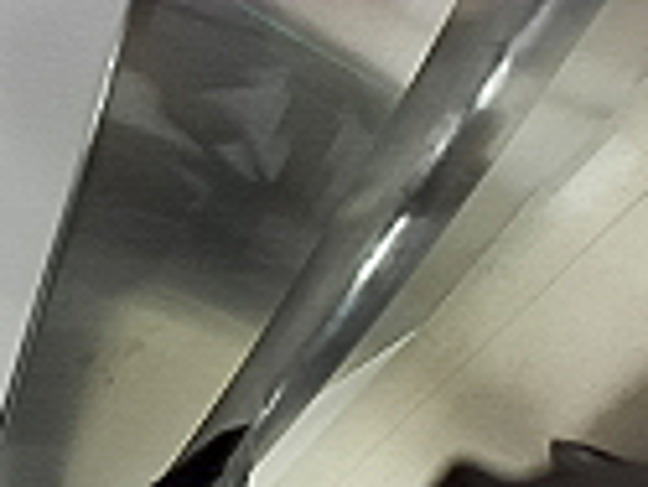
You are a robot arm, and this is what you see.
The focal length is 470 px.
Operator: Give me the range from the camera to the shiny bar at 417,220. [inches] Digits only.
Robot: 6.4
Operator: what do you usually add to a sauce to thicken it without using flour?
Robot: a cornstarch slurry
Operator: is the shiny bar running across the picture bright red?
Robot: no, it's a silvery grey color.
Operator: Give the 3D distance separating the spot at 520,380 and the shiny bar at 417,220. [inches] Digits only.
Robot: 31.6
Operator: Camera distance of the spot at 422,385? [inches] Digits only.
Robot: 38.4
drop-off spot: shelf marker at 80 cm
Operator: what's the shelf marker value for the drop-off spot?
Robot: 80 cm
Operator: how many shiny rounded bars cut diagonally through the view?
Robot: there's just one.
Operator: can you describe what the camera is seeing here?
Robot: it's a blurry close-up of a shiny, silvery bar running diagonally through the view. there's a smooth reflective grey surface on the left and a pale beige surface on the right. a few dark shapes poke in along the bottom edge.
